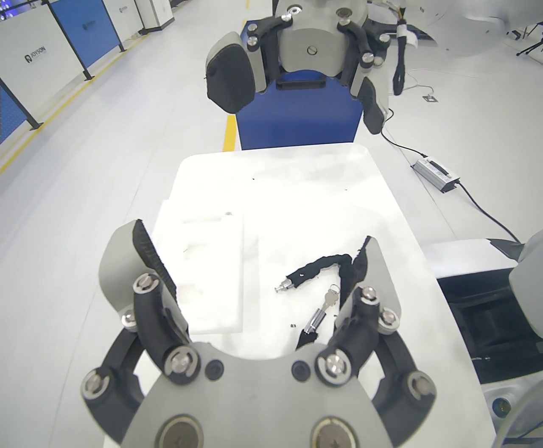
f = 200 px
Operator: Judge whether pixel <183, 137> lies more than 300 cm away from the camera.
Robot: No
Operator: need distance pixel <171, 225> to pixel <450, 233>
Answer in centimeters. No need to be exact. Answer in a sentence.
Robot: I'd say 143 cm.
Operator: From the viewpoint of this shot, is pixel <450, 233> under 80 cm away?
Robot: No
